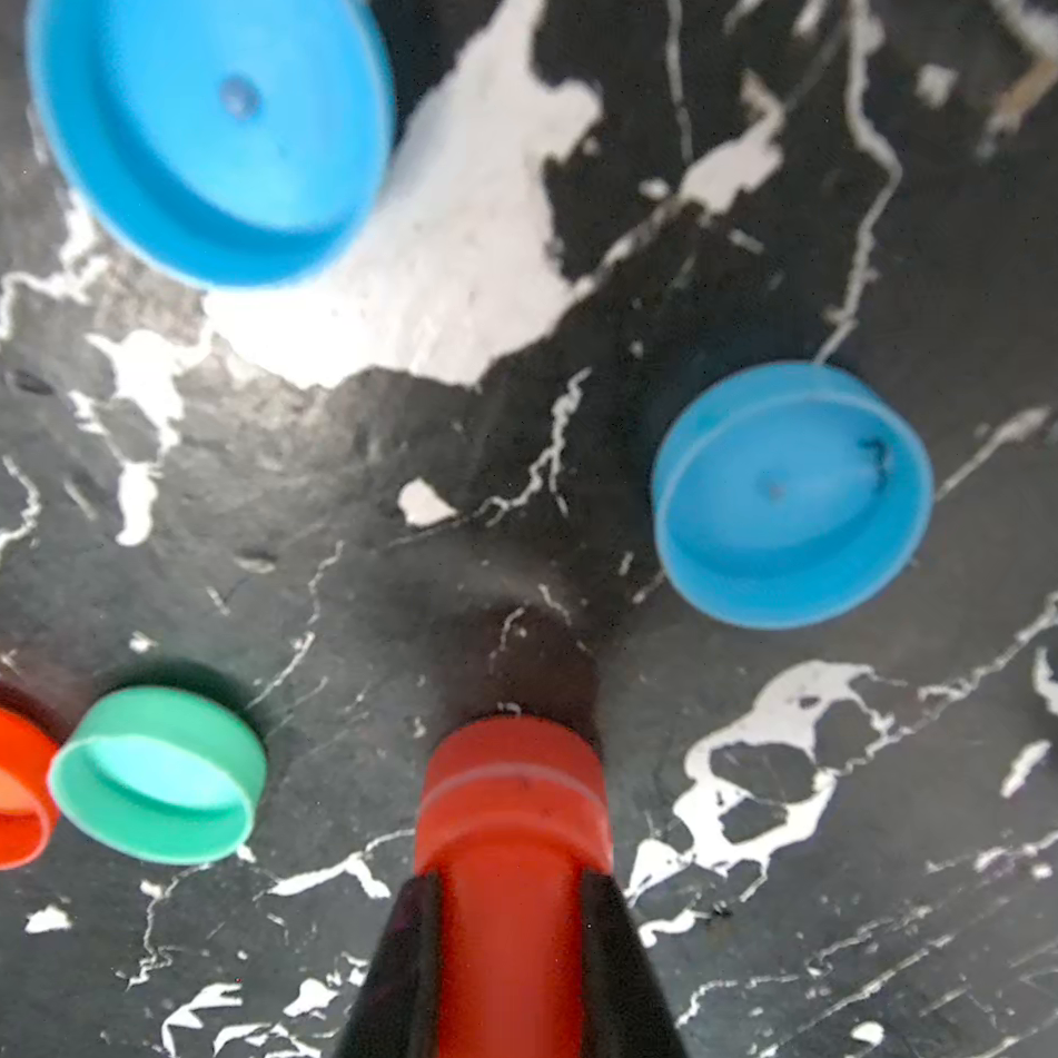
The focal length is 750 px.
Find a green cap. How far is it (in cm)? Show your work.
Position in the image: (158, 772)
Endpoints: (62, 748), (257, 799)
Apparent span = √((257 − 62)² + (799 − 748)²) = 202 px
Actual span ≈ 2.7 cm
Distance from the camera = focal length × actual span / apparent span = 750 × 2.7 / 202 = 10.0 cm
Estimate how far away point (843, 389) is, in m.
0.07
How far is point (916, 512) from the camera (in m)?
0.07
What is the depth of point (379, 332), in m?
0.07
